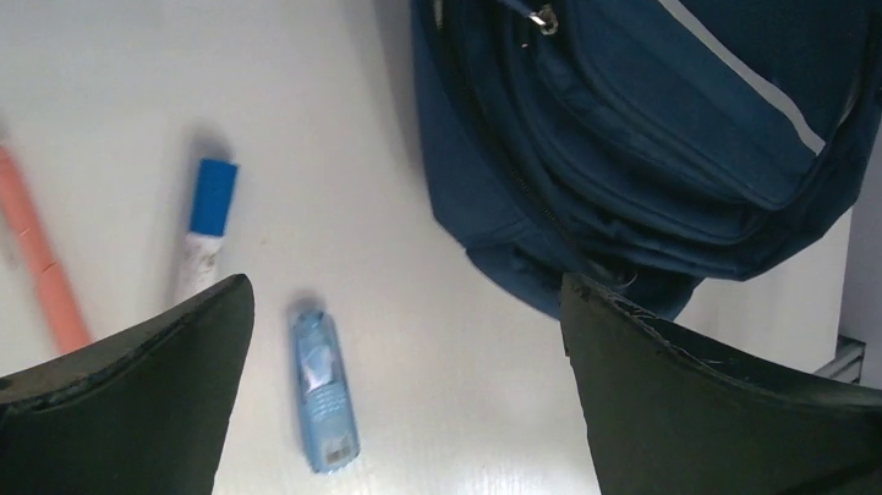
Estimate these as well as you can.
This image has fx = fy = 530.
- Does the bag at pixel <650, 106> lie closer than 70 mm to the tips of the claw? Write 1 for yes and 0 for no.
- 0
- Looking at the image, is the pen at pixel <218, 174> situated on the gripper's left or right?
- left
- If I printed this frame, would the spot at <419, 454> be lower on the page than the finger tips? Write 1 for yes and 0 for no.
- 1
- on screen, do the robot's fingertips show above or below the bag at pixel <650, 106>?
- below
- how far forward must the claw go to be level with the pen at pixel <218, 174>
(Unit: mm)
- about 71 mm
